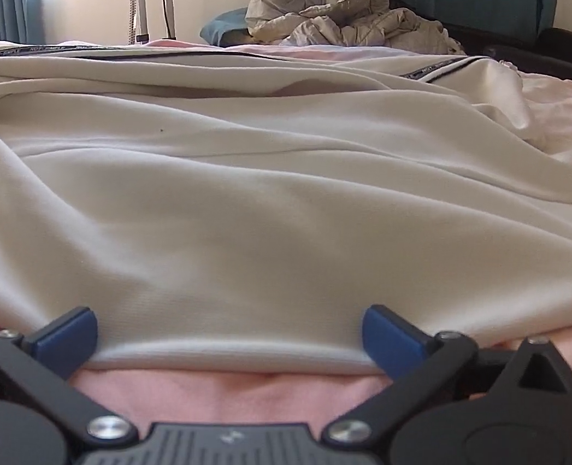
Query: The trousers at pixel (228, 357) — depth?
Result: Depth: 5.8 inches.
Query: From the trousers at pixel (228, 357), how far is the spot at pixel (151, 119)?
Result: Best guess: 7.1 inches.
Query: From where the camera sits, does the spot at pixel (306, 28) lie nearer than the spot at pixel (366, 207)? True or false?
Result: False.
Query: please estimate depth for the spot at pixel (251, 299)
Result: Roughly 6.5 inches.
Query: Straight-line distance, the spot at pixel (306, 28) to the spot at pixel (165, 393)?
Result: About 46.3 inches apart.
